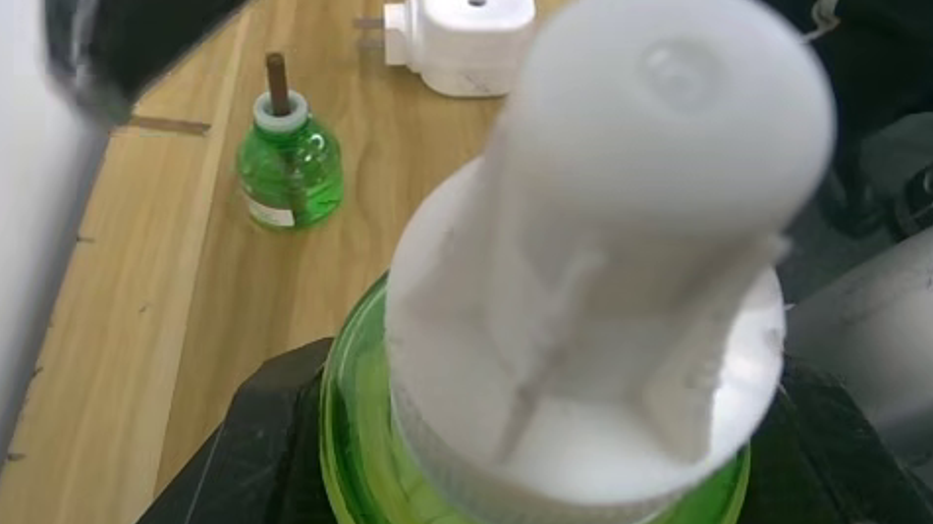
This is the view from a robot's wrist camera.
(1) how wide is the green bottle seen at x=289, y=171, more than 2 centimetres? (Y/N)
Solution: Y
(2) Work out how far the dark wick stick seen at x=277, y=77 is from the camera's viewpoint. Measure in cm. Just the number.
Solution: 28.6
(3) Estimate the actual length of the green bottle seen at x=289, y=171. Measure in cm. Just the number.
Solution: 5.7
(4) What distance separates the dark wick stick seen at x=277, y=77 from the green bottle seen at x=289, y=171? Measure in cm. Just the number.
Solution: 3.8
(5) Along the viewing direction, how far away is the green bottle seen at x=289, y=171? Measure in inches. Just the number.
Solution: 12.1
